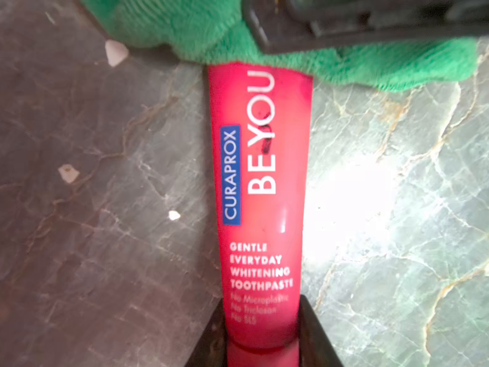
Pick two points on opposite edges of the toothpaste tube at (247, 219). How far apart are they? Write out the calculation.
Physical size ≈ 3.1 cm
Opposite edges: (217, 219), (302, 219)
Apparent size = 302 − 217 = 85 px
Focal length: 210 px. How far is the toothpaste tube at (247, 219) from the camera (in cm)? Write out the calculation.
Distance = focal length × physical size / apparent size = 210 × 3.1 / 85 = 7.7 cm
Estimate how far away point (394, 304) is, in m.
0.107
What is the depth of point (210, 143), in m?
0.089
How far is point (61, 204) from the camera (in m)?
0.086
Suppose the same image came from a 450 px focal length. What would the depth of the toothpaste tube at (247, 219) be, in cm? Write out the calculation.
Distance = focal length × physical size / apparent size = 450 × 3.1 / 85 = 16.4 cm
